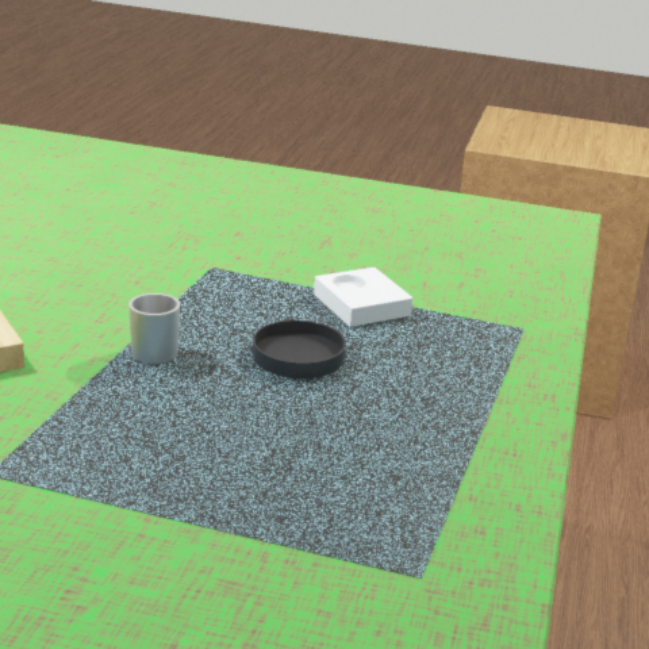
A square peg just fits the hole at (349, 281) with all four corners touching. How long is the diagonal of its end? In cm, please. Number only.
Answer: 4
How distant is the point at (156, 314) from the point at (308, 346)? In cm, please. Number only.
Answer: 15
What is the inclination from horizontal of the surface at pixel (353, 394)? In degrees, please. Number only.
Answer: 0
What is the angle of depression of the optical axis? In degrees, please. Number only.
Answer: 27
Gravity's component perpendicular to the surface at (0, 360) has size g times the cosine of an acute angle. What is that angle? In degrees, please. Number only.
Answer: 90
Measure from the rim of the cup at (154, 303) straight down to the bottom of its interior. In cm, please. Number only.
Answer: 5
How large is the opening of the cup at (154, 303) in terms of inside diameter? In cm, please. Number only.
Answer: 4
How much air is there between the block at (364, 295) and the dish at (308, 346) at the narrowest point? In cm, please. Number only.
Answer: 4
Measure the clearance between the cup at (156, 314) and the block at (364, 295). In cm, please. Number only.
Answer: 18
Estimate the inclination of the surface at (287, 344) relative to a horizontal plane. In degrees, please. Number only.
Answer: 0
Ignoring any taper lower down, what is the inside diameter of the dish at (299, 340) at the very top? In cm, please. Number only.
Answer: 9
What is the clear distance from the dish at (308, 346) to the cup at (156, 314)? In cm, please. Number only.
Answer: 7
